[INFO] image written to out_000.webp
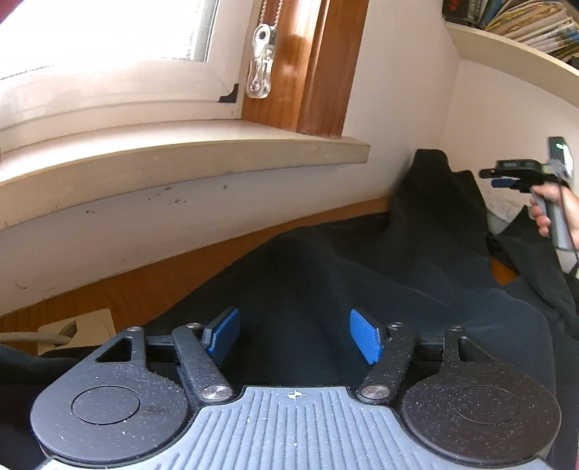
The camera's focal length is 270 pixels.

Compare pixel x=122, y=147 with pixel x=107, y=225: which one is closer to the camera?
Pixel x=122, y=147 is nearer.

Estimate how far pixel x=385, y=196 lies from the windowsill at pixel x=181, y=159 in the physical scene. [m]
I get 0.457 meters.

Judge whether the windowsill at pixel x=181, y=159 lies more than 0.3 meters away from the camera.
No.

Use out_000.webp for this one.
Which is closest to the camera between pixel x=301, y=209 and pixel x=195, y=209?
The nearer one is pixel x=195, y=209.

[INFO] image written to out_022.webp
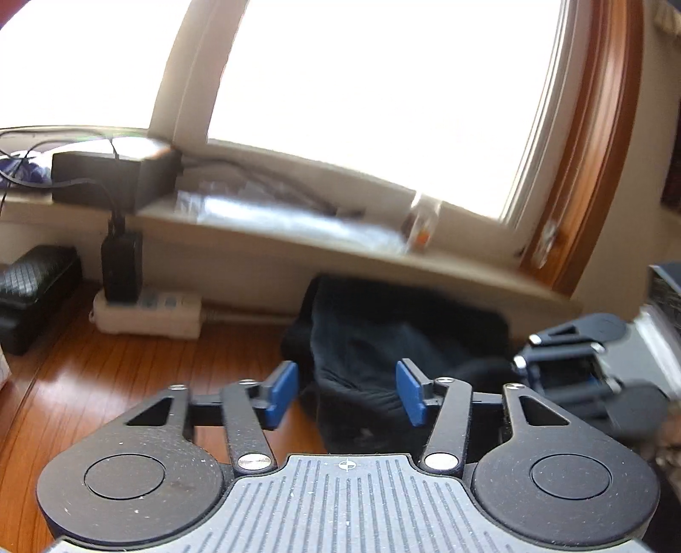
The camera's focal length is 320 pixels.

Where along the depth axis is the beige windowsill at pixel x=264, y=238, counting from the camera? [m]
Roughly 0.308 meters from the viewpoint.

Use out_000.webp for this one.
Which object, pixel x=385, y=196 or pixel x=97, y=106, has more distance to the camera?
Pixel x=385, y=196.

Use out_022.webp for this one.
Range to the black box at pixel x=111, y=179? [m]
It's roughly 0.226 meters from the lens.

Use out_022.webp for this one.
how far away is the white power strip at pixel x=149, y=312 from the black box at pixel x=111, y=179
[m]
0.135 meters

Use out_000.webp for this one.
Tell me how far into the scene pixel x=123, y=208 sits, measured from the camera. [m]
About 0.176 meters.

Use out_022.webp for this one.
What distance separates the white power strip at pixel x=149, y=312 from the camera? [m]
Approximately 0.264 meters.

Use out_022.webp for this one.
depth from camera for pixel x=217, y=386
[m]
Roughly 0.255 meters from the viewpoint.

